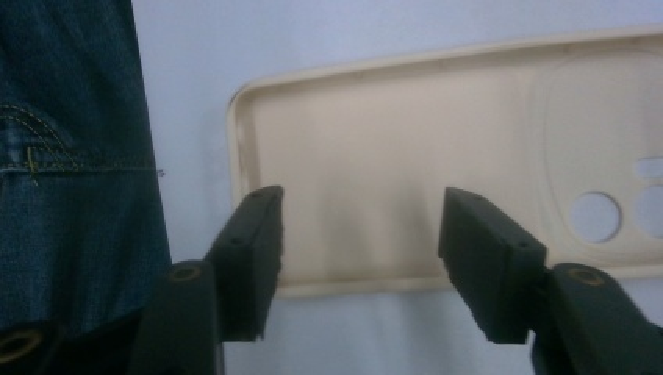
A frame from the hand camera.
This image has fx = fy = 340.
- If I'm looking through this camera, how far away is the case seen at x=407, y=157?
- 12.6 cm
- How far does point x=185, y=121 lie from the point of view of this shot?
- 13.9 cm
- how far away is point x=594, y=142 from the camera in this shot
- 11.8 cm
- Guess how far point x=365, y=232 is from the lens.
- 12.8 cm
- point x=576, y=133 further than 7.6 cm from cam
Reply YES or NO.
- YES
